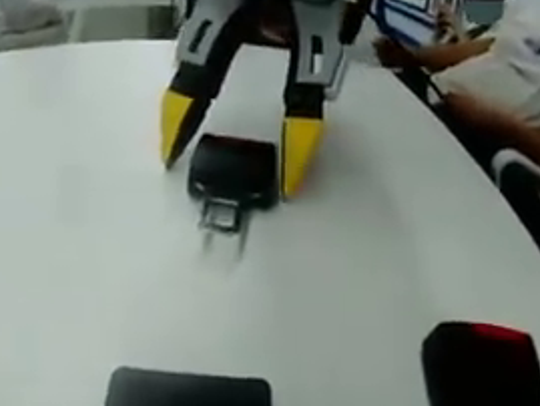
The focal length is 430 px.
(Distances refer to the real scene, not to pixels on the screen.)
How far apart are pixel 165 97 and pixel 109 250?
11.4 cm

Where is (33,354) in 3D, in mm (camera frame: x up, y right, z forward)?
(-58, -95, 143)

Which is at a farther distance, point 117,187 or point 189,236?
point 117,187

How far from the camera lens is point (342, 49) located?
25.1 cm

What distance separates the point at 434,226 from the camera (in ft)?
0.908

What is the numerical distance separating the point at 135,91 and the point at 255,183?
0.751 ft

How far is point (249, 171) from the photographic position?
0.242 meters

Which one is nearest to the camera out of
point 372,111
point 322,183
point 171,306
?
point 171,306

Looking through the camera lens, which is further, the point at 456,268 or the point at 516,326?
the point at 456,268

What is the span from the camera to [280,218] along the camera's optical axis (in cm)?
24.8

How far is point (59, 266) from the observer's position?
188 mm

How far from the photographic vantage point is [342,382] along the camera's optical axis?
160mm

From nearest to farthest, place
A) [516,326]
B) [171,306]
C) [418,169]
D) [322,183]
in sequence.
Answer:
1. [171,306]
2. [516,326]
3. [322,183]
4. [418,169]

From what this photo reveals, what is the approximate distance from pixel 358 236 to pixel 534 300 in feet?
0.423

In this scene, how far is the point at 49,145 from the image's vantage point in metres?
0.294

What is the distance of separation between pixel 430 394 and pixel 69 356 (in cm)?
15.3

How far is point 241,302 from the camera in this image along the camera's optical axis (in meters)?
0.188

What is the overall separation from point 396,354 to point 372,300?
3.3 centimetres

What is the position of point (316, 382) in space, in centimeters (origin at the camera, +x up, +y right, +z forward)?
(-7.0, 2.0, 15.8)

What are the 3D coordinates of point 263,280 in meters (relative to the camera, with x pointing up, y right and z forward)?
(-0.037, -0.003, 0.202)

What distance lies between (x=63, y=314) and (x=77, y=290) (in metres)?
0.016

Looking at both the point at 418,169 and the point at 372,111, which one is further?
the point at 372,111

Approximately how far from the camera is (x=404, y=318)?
0.650 feet
